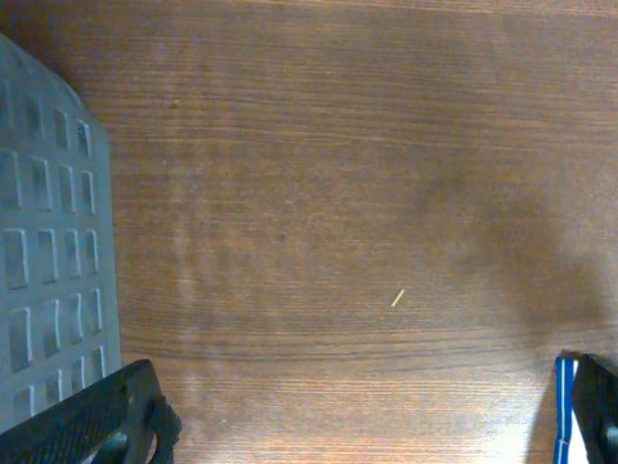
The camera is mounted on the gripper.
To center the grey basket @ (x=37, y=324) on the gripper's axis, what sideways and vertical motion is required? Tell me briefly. Move the gripper 0.174 m left and 0.066 m down.
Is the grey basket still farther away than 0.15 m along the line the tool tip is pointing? no
